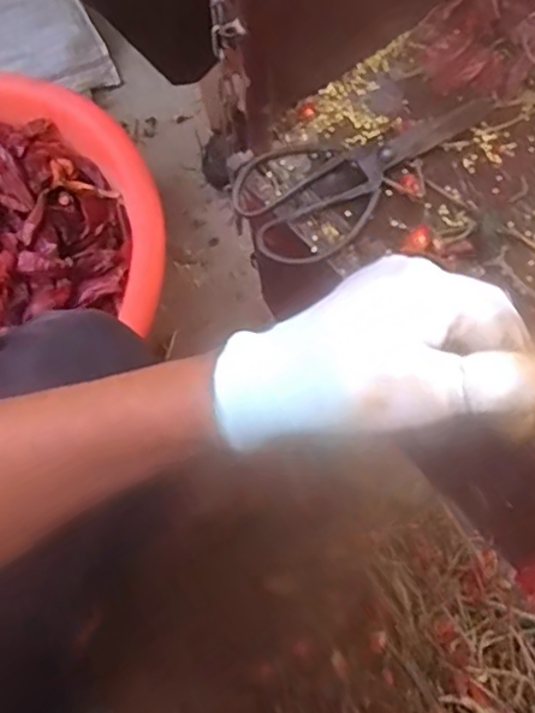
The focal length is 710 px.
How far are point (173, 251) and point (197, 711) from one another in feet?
1.767

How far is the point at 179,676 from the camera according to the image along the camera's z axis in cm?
71.5

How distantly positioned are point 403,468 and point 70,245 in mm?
433

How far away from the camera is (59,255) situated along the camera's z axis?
0.735m

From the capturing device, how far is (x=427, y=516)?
775mm

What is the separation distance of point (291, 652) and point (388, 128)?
49.8 cm

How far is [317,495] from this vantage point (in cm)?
76.9

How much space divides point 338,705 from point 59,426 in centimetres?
49.8

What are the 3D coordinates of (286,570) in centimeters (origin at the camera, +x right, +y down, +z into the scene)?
(1.9, 21.0, 74.5)

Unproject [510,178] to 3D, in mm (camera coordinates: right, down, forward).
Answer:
(173, -128, 491)

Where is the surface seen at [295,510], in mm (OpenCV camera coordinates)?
(28, 155, 763)

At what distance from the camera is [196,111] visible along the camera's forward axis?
1051mm

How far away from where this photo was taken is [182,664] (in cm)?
71.9

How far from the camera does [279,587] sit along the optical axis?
2.428 ft

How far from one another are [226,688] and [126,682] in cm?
9.4

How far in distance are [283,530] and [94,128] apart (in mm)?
497

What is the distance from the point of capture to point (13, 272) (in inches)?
27.49

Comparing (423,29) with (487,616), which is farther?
(487,616)

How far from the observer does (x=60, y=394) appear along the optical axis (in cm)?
33.0
